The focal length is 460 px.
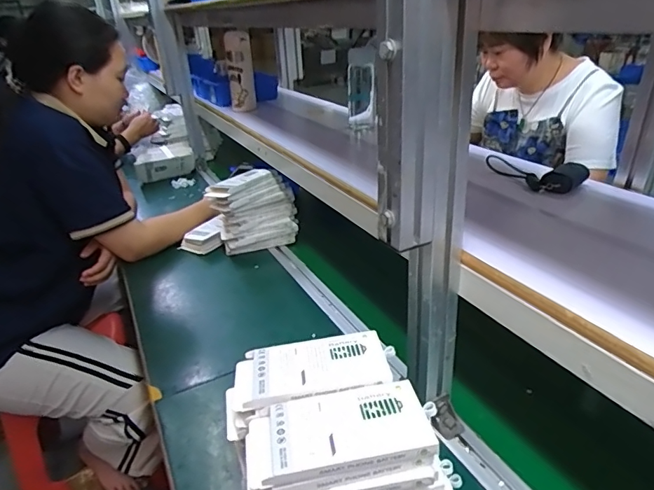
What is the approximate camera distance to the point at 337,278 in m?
0.966

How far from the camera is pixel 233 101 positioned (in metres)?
1.155

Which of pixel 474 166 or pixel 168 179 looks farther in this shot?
pixel 168 179

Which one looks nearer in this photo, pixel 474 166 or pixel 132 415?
pixel 474 166

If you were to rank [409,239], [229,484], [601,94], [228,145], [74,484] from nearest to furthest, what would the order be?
[409,239] → [229,484] → [601,94] → [74,484] → [228,145]

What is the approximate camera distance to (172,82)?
4.275ft

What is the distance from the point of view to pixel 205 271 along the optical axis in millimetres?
931

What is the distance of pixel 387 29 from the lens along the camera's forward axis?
37.3 centimetres

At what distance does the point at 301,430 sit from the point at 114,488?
98.9 cm

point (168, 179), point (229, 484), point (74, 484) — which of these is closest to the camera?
point (229, 484)

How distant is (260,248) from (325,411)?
60.4 centimetres

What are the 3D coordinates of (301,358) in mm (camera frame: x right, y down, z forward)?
(-26, 115, 464)

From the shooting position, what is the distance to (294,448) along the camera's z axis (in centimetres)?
36.8

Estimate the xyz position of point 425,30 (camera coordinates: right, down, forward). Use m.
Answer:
(0.078, -0.170, 0.361)

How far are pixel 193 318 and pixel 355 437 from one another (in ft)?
1.634

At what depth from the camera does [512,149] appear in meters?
1.203

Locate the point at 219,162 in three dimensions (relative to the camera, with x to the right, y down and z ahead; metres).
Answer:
(-0.365, -0.281, 1.547)

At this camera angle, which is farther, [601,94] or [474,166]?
[601,94]

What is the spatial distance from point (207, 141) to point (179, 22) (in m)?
0.351

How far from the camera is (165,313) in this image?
0.801m

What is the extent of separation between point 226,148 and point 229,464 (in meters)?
1.183

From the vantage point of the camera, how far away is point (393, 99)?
1.268ft

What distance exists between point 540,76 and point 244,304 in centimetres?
87.6
